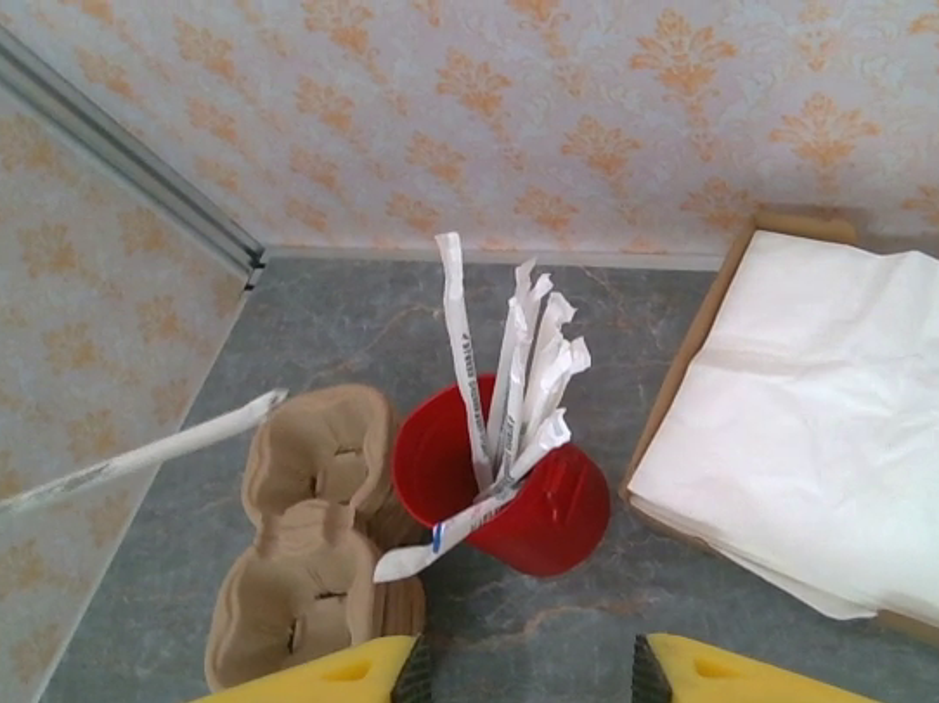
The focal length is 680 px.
If the camera had to face the white napkin at (865, 440) squarely, which way would it rotate, right or left?
Answer: right
Is a right pan the correct fix for the white napkin at (865, 440) being off-centre?
Answer: yes
